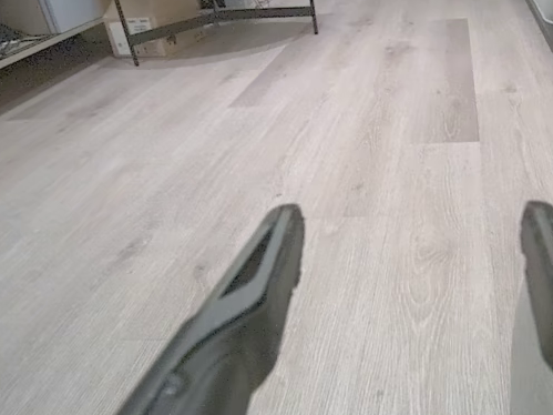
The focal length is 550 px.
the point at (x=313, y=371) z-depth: 76.4 centimeters.
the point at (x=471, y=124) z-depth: 125.8 centimeters.
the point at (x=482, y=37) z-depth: 181.5 centimeters.
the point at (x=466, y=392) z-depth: 66.9 centimeters.
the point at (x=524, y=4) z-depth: 209.5 centimeters.
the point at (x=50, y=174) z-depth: 148.8 centimeters.
